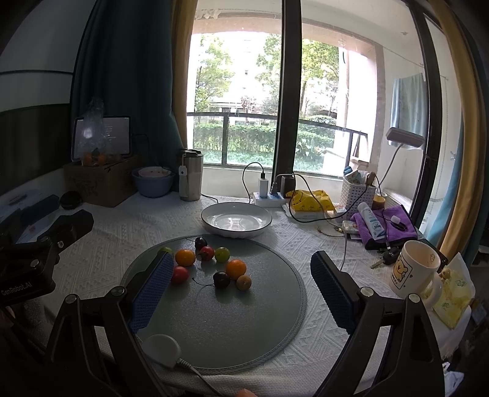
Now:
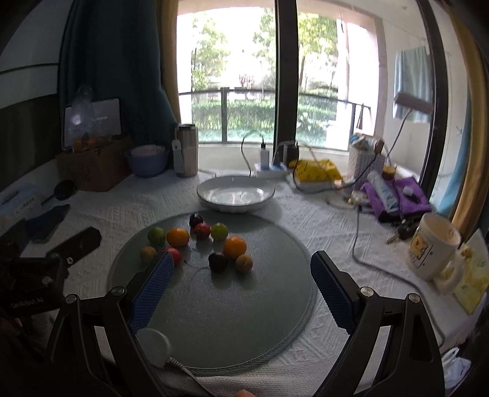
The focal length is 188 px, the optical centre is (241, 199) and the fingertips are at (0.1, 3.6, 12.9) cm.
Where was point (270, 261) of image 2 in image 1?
[266, 282]
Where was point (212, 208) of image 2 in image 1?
[215, 233]
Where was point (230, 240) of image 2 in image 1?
[232, 262]
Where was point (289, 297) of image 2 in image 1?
[282, 312]
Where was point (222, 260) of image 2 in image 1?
[225, 279]
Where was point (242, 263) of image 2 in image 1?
[242, 283]
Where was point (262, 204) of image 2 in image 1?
[260, 231]
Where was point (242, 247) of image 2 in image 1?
[242, 268]
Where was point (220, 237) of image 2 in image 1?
[223, 260]
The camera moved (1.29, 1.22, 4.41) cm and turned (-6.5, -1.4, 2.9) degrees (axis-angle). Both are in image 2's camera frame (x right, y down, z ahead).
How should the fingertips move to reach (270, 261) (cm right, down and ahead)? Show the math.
In image 1: (266, 282)
Lens distortion: small
Corrected for the turn = (266, 282) rotated by (6.5, 1.4, -2.9) degrees = (273, 256)
Disparity in y = 256 - 261 = -5 px, too small to triangulate
Depth: about 26.6 cm
Right of the camera: about 4.3 cm
Down from the camera: about 9.2 cm
From the fingertips = (right, down, depth) - fingertips = (4.3, 9.2, 26.6) - (0.1, 3.6, 12.9) = (4.2, 5.6, 13.7) cm
Would the fingertips close on that exact spot? no
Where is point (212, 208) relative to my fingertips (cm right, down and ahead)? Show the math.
In image 1: (215, 233)
Lens distortion: small
Corrected for the turn = (215, 233) rotated by (6.5, 1.4, -2.9) degrees = (221, 212)
Disparity in x = 221 - 212 = 9 px, too small to triangulate
Depth: about 37.4 cm
Right of the camera = (x - centre x) * depth / focal length = (212 - 241) * 37.4 / 188 = -5.8 cm
Down from the camera = (y - centre y) * depth / focal length = (208 - 199) * 37.4 / 188 = 1.8 cm
From the fingertips = (right, down, depth) - fingertips = (-5.8, 1.8, 37.4) - (0.1, 3.6, 12.9) = (-5.9, -1.8, 24.5) cm
Would the fingertips close on that exact spot? no
